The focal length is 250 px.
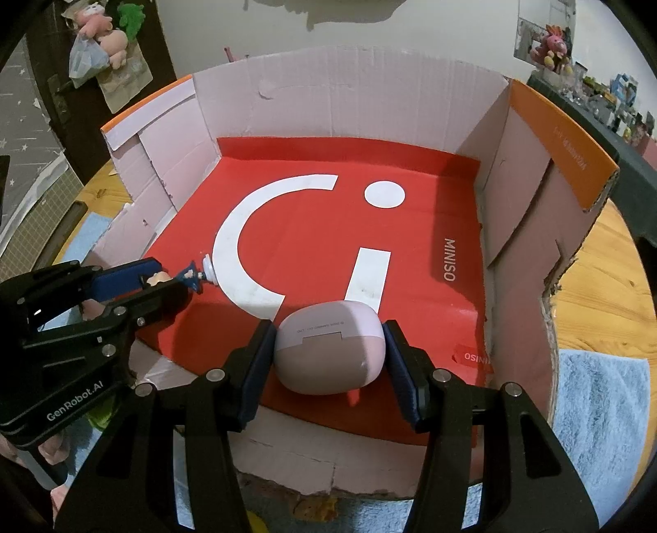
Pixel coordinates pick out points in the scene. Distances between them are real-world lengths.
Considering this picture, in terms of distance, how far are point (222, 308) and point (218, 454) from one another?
10.7 centimetres

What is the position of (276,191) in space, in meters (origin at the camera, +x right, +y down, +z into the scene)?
(-0.039, -0.066, 0.198)

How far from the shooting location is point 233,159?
9.15 inches

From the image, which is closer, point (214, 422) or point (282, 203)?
point (214, 422)

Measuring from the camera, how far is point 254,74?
0.497 feet

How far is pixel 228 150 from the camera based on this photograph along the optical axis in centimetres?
22.6

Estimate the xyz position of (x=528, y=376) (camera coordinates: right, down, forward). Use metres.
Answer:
(0.085, 0.044, 0.072)

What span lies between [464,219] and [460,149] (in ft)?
0.184

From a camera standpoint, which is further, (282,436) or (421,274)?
(421,274)

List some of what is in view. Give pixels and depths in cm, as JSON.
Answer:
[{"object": "figurine", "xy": [191, 279], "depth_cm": 14.1}, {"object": "pink earbud case", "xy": [330, 352], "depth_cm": 9.7}]

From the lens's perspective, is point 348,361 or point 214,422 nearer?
point 214,422

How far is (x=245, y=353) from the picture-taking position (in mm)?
88

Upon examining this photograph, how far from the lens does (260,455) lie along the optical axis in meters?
0.096

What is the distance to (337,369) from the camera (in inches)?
3.72

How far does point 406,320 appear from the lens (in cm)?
12.9

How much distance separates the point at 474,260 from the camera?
14.2cm

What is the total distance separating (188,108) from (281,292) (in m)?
0.194

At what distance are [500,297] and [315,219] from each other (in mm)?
134
